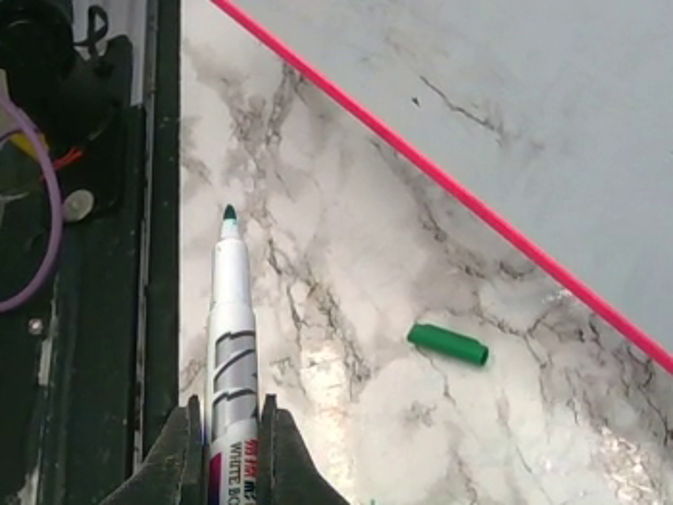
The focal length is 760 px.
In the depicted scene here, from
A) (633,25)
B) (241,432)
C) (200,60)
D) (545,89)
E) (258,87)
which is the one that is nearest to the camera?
(241,432)

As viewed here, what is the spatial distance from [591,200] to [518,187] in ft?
0.100

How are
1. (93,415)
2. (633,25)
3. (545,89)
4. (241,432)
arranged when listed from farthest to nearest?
(93,415)
(545,89)
(633,25)
(241,432)

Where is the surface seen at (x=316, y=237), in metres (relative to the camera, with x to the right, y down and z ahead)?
(-0.013, -0.009, 0.481)

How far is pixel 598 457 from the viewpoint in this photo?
351 millimetres

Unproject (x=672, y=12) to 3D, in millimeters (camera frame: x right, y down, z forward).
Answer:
(112, -80, 271)

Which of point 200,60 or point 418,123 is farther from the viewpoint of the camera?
point 200,60

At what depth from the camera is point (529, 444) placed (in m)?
0.365

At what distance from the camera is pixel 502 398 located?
38.2 centimetres

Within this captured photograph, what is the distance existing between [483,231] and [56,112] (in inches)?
13.25

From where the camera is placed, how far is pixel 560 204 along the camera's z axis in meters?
0.312

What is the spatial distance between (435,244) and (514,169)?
13.2 centimetres

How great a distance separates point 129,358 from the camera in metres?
0.478

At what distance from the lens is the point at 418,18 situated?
330 millimetres

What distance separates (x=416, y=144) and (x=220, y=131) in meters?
0.255

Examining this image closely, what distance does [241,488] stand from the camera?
0.115 m

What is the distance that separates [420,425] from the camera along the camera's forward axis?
388 mm

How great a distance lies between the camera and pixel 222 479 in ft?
0.383

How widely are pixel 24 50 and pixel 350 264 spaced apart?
0.274m

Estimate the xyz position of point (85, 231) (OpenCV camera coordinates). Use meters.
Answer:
(-0.188, -0.016, 0.557)

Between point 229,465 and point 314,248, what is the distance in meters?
0.359

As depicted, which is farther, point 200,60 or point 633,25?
point 200,60

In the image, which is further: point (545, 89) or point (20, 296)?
point (20, 296)
